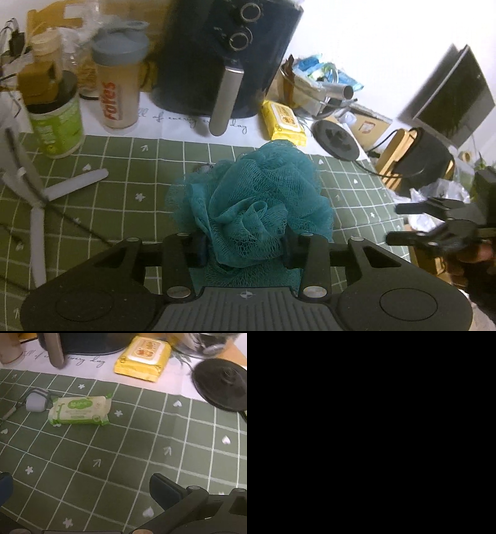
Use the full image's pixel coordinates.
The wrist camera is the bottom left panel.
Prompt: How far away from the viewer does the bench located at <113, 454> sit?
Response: 12.5 in from the camera.

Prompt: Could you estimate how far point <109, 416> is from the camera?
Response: The depth is 14.1 in.

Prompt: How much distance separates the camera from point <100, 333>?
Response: Its depth is about 16.1 in.

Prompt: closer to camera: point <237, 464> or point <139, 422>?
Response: Point <237, 464> is the nearer one.

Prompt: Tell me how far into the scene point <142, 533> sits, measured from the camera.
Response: Around 2.4 in.

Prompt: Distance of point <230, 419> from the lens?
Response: Approximately 13.4 in.

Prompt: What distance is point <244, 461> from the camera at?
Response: It's about 11.6 in away.

